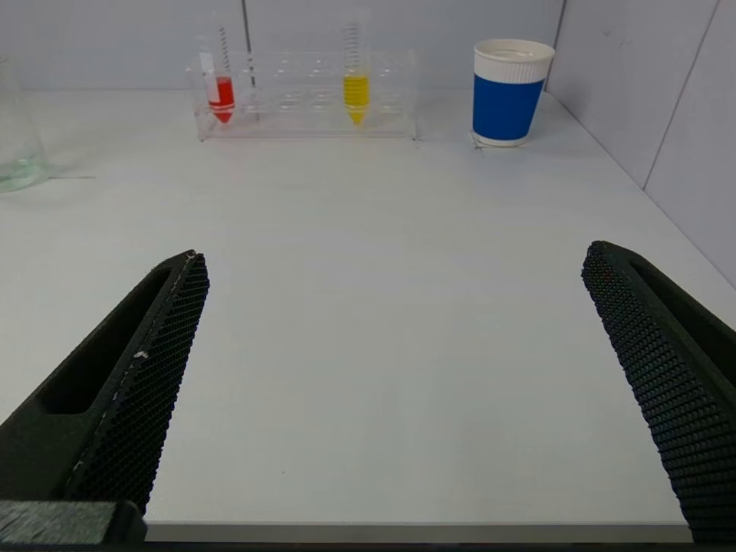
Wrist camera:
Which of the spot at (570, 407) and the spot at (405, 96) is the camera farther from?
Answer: the spot at (405, 96)
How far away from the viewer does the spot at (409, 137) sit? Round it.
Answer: 21 in
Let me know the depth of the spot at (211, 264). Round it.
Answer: 14 in
